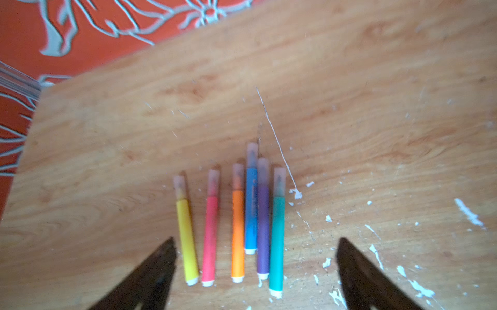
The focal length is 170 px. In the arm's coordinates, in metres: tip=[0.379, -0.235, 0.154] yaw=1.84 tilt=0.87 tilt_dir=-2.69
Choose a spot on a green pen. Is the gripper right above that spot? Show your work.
Green pen: at (279, 181)
Where the gripper would land: (273, 235)
Offset right in the image ≈ 0.012 m
Offset up in the image ≈ 0.062 m
Image right, in the arm's axes = (cos(yaw), sin(yaw)) = (cos(1.84), sin(1.84)) = (-0.266, 0.964)
Image up, in the arm's axes = (-sin(yaw), cos(yaw)) = (-0.964, -0.266)
Move = offset right × image right + offset up × image up = 0.012 × (-0.266, 0.964) + 0.062 × (-0.964, -0.266) = (-0.063, -0.005) m
Target = tip + move = (0.379, -0.235) + (-0.063, -0.005) = (0.316, -0.240) m
Length of the move = √((-0.063)² + (-0.005)²) = 0.063 m
Lined up (within 0.02 m)? 0.063 ≥ 0.02, so no
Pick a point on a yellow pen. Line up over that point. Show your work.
Yellow pen: at (179, 186)
Where the gripper would land: (273, 235)
Offset right in the image ≈ -0.138 m
Offset up in the image ≈ 0.062 m
Image right, in the arm's axes = (cos(yaw), sin(yaw)) = (cos(1.84), sin(1.84)) = (-0.266, 0.964)
Image up, in the arm's axes = (-sin(yaw), cos(yaw)) = (-0.964, -0.266)
Move = offset right × image right + offset up × image up = -0.138 × (-0.266, 0.964) + 0.062 × (-0.964, -0.266) = (-0.023, -0.150) m
Target = tip + move = (0.379, -0.235) + (-0.023, -0.150) = (0.356, -0.385) m
Length of the move = √((-0.023)² + (-0.150)²) = 0.152 m
Lined up to begin with (within 0.02 m)? 0.152 ≥ 0.02, so no
